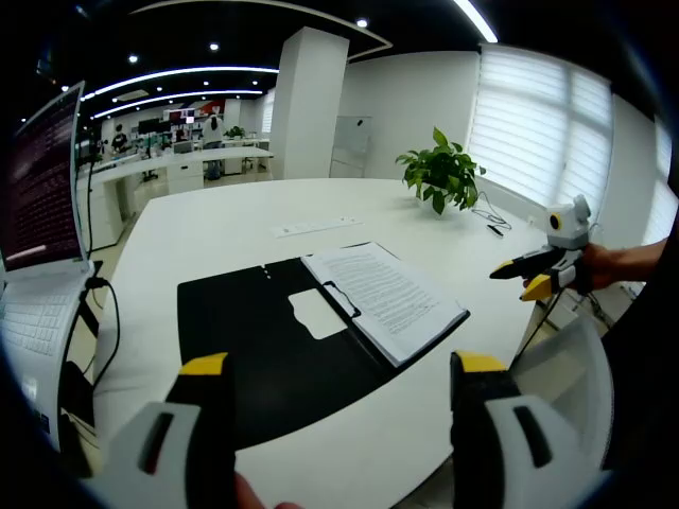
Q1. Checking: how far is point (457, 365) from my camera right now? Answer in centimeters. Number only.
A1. 9.0

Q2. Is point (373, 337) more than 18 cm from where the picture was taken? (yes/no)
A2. yes

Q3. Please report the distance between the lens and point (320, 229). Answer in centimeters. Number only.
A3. 63.7

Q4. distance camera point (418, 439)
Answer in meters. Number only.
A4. 0.186

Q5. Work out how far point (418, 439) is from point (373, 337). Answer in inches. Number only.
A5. 6.6

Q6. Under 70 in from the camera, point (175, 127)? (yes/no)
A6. no

